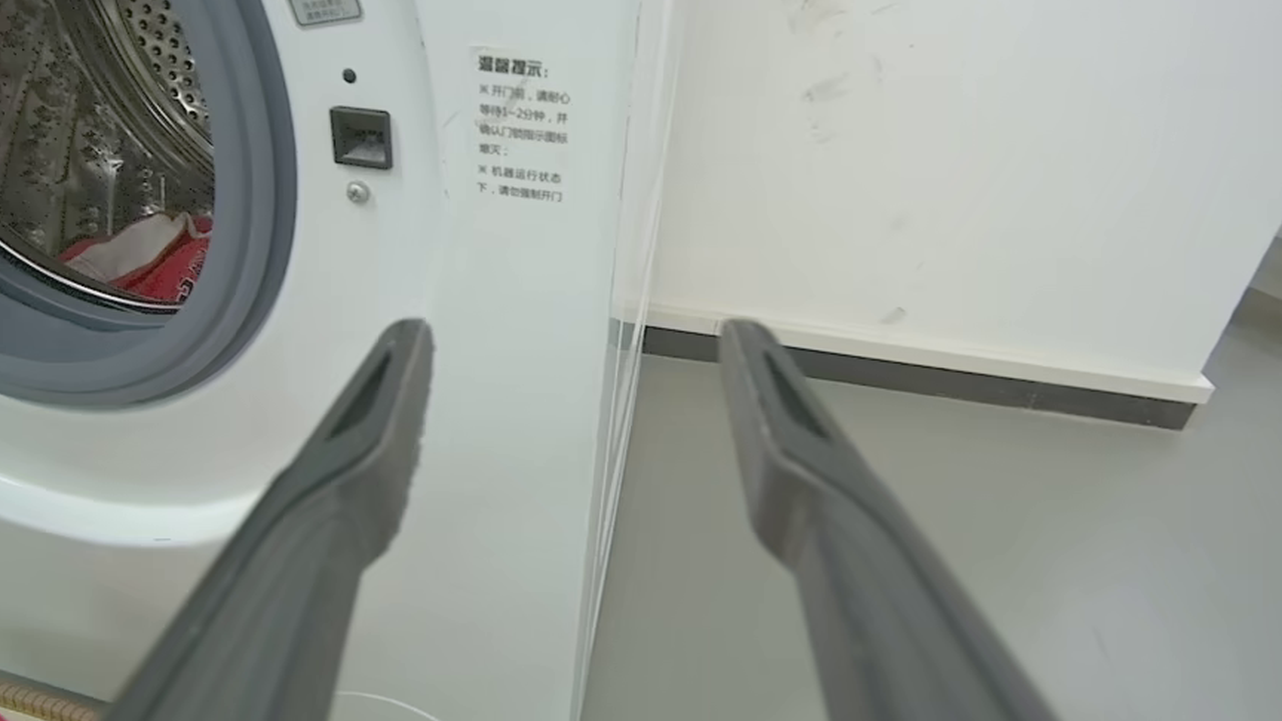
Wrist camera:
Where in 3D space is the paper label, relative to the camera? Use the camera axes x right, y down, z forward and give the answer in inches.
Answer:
(-0.5, -2.1, 9.5)
